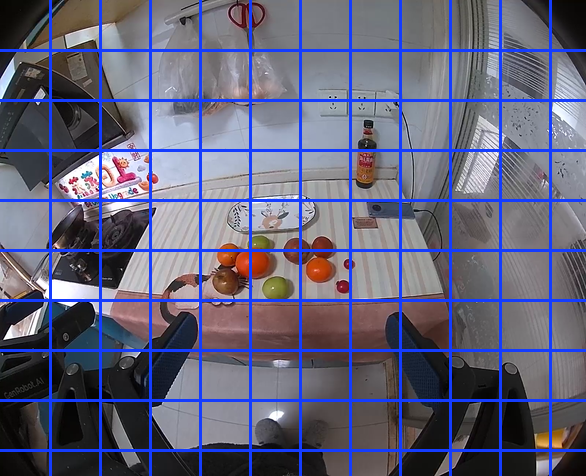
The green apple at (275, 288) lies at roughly 50.4 centimeters from the camera.
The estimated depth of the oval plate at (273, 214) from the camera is 71.0 centimeters.
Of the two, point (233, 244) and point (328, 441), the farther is point (328, 441).
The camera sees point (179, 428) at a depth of 87.2 centimeters.
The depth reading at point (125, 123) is 58.3 centimeters.
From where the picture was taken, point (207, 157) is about 75.3 centimeters away.
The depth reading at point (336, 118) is 62.6 centimeters.
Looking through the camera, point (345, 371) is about 105.3 centimeters away.
